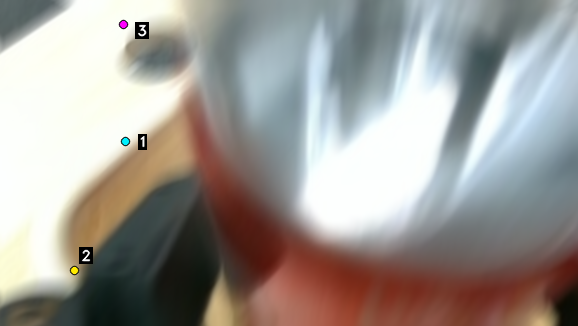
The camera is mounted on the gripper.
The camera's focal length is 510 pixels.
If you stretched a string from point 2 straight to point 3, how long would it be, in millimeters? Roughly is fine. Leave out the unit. 300
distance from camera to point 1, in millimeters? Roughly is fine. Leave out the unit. 142
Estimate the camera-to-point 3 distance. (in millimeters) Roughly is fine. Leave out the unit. 385
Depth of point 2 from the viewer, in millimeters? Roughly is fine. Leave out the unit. 122
